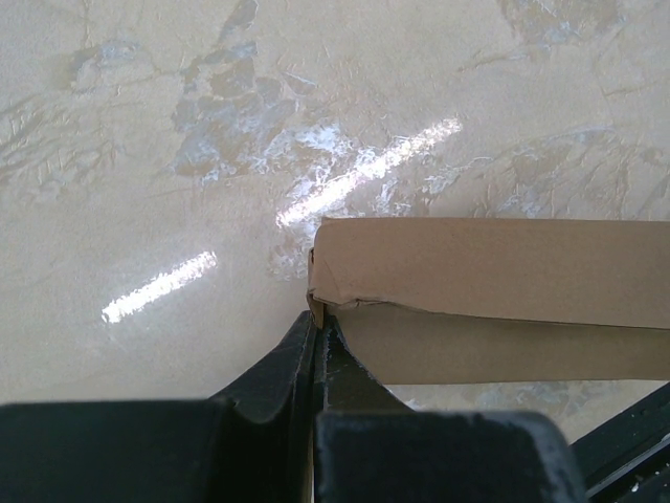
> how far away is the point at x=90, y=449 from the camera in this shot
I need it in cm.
3.1 centimeters from the camera.
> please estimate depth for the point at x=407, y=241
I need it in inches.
5.6 inches from the camera.
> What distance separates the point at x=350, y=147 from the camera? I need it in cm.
Looks like 24.6 centimeters.
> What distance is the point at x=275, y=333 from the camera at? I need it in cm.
24.2 centimeters.
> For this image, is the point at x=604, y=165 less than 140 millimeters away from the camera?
No.
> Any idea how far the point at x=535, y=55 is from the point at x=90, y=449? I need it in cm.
I'd say 29.9 centimeters.
